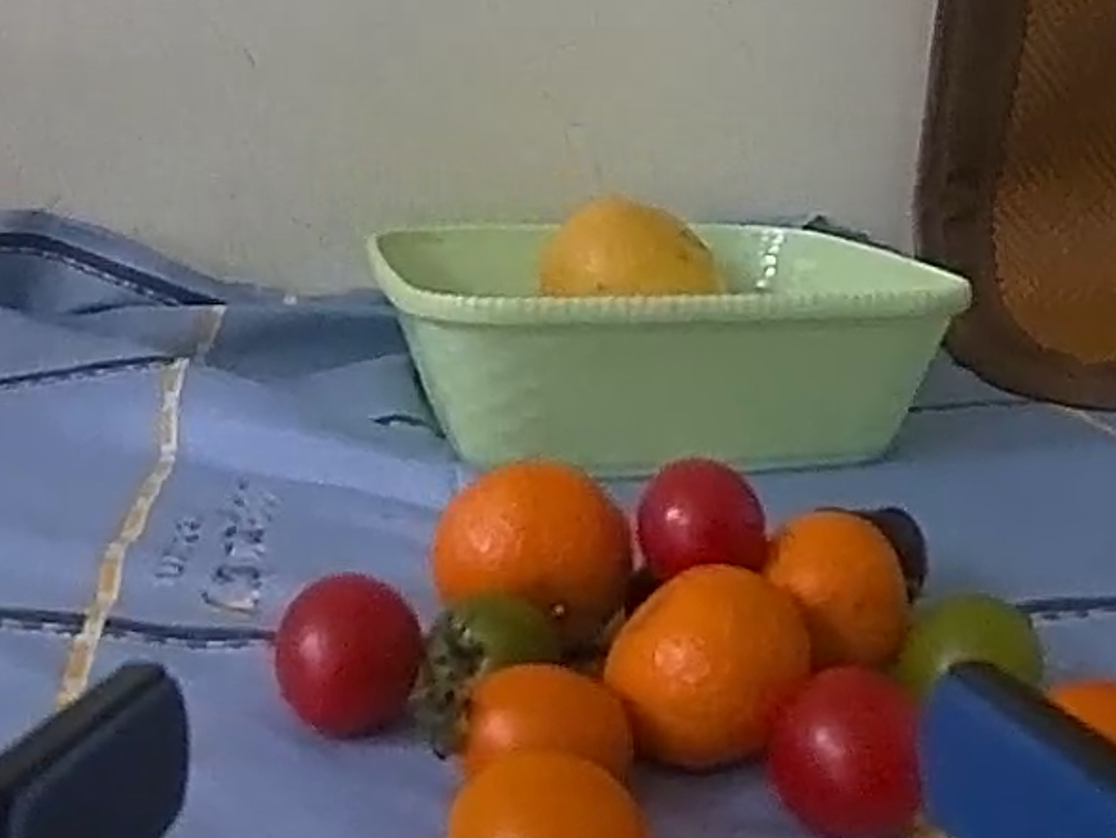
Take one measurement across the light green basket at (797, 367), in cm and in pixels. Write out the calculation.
Real span: about 15.0 cm
Edges: (410, 347), (934, 352)
Apparent span = sqrt((934 - 410)^2 + (352 - 347)^2) = 524 px
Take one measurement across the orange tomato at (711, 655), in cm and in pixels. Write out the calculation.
Real span: about 3.8 cm
Edges: (647, 755), (761, 577)
Apparent span = sqrt((761 - 647)^2 + (755 - 577)^2) = 211 px
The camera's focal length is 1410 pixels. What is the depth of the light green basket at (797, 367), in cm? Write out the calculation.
Depth = focal length * real span / apparent span = 1410 * 15.0 / 524 = 40.4 cm
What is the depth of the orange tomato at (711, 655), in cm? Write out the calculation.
Depth = focal length * real span / apparent span = 1410 * 3.8 / 211 = 25.4 cm
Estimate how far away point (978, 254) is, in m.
0.578
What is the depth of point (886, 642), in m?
0.266
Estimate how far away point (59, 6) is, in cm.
48.8
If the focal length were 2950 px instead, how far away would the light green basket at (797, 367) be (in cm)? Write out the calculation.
Depth = focal length * real span / apparent span = 2950 * 15.0 / 524 = 84.4 cm
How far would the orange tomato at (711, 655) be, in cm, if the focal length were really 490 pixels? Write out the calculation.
Depth = focal length * real span / apparent span = 490 * 3.8 / 211 = 8.8 cm
